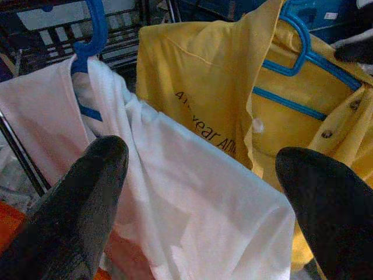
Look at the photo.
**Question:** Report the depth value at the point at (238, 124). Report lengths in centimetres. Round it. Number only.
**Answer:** 35

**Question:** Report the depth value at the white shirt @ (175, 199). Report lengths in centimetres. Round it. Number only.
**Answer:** 25

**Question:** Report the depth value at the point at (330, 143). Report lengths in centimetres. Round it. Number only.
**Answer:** 30

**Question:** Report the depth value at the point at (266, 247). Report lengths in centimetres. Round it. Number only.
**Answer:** 23

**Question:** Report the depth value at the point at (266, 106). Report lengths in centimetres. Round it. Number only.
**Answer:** 34

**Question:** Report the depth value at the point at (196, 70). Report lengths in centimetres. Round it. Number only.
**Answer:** 35

